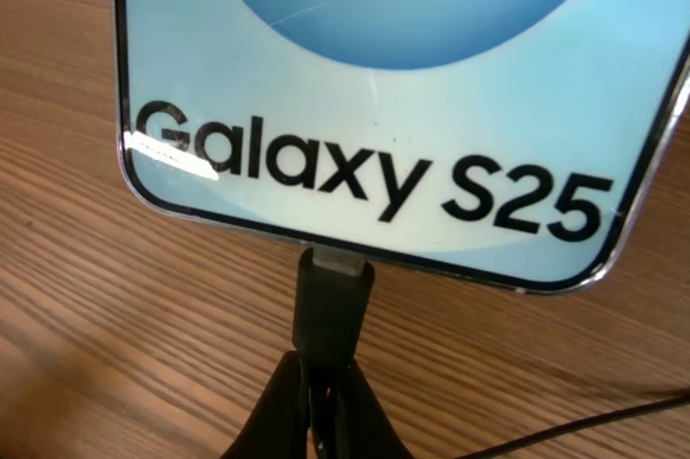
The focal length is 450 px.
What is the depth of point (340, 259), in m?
0.079
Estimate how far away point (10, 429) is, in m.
0.329
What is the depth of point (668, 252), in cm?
21.0
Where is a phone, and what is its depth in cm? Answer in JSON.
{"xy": [409, 111], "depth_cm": 5.7}
